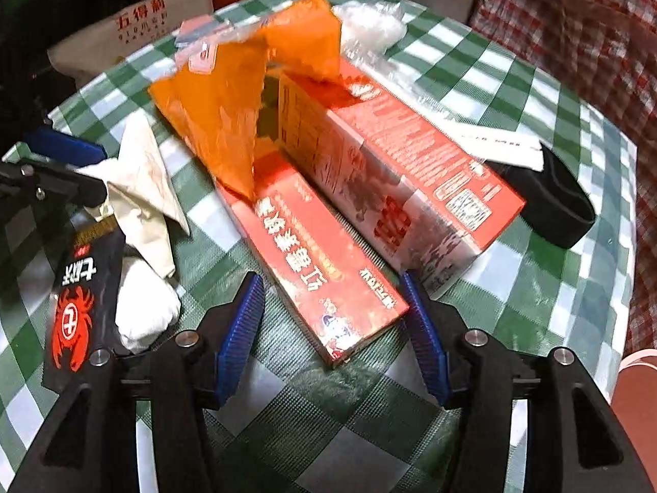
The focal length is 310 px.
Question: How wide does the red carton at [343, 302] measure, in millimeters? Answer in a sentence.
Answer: The real-world width of the red carton at [343, 302] is close to 32 millimeters.

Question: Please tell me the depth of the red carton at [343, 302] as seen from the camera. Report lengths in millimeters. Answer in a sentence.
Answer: The z-distance from the camera to the red carton at [343, 302] is 104 millimeters.

